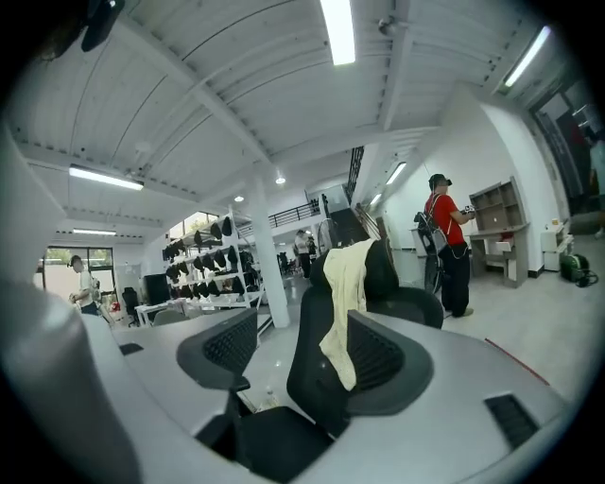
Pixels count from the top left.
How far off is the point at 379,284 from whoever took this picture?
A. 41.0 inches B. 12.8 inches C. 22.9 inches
B

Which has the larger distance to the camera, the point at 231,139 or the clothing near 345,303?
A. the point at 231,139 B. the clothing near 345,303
A

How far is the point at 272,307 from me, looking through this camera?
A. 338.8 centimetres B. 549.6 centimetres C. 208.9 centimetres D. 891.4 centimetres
C

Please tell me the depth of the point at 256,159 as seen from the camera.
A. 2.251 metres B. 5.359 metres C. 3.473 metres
A

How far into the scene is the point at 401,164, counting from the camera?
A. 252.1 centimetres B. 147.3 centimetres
A

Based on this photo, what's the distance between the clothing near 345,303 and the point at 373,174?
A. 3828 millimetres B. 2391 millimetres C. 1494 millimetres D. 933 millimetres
A

